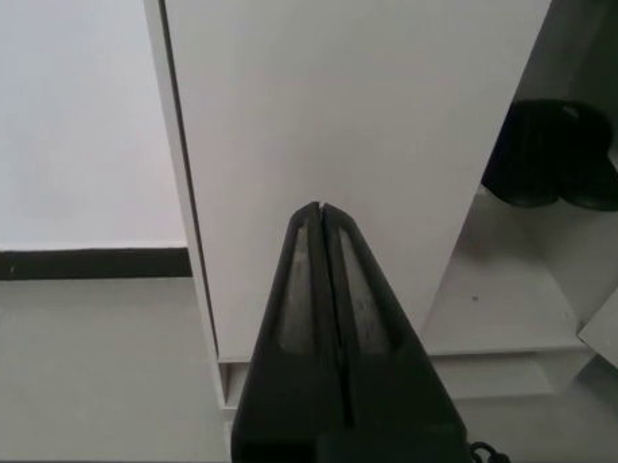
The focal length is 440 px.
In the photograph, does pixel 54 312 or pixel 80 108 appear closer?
pixel 80 108

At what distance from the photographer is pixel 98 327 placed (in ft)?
2.017

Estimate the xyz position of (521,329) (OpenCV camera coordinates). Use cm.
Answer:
(24.4, 11.3, 52.1)

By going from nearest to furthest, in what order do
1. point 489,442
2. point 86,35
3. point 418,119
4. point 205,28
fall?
1. point 205,28
2. point 418,119
3. point 86,35
4. point 489,442

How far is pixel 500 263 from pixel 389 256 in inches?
11.40

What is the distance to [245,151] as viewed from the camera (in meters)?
0.279

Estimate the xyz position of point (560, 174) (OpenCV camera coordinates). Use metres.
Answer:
(0.227, -0.052, 0.412)

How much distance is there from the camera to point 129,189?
0.583 m

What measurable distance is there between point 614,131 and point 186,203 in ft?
1.477

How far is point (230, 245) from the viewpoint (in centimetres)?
33.1

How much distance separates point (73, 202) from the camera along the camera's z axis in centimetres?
58.9

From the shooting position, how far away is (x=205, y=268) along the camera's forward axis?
346 millimetres

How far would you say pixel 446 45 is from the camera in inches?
9.95

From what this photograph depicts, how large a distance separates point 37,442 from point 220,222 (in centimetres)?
40.6

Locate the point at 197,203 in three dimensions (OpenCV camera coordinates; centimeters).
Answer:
(-7.7, -1.9, 30.0)

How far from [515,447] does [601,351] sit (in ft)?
0.518

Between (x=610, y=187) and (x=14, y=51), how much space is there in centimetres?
60.1

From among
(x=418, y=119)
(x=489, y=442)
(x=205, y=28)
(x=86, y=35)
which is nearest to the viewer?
(x=205, y=28)

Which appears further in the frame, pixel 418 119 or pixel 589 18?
pixel 589 18

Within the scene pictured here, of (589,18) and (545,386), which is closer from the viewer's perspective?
(589,18)

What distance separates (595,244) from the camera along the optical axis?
19.81 inches

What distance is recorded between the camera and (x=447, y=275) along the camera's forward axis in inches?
22.50

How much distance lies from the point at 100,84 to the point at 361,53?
0.363 m
